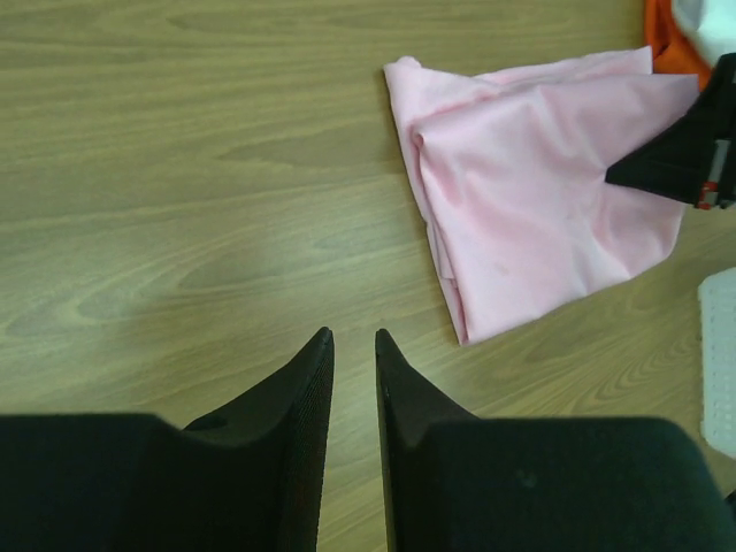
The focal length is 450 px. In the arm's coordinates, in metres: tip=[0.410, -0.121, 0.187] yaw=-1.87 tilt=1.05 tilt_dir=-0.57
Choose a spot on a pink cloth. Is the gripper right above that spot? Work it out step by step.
Pink cloth: at (510, 148)
Spot straight below the gripper: (253, 335)
Gap right in the image ~ 0.196 m
Gap up in the image ~ 0.152 m
Image right, in the arm's axes = (cos(yaw), sin(yaw)) = (cos(-1.87), sin(-1.87)) = (-0.295, -0.956)
Image up, in the arm's axes = (-sin(yaw), cos(yaw)) = (0.956, -0.295)
Move = gap right * image right + gap up * image up = 0.196 * (-0.295, -0.956) + 0.152 * (0.956, -0.295) = (0.087, -0.232) m
New position = tip + move = (0.410, -0.121) + (0.087, -0.232) = (0.497, -0.353) m
Distance to move = sqrt(0.087**2 + (-0.232)**2) = 0.248 m
Lined up (within 0.02 m)? 0.248 >= 0.02, so no
